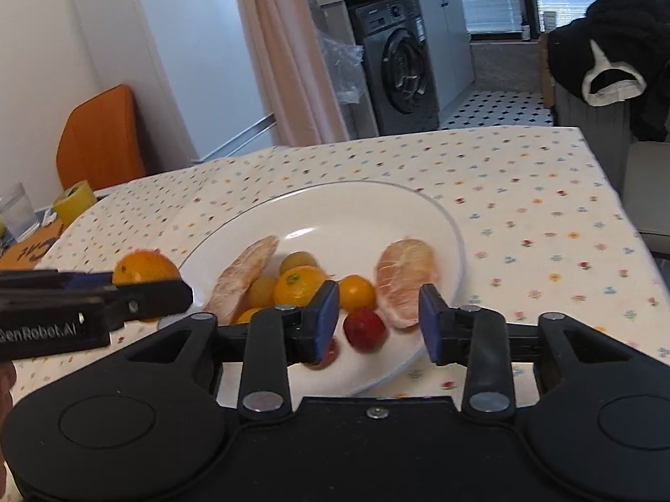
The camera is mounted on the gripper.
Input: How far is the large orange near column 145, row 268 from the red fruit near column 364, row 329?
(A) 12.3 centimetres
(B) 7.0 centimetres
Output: A
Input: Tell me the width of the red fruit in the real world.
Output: 2.3 centimetres
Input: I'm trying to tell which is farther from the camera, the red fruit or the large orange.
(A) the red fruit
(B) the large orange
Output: A
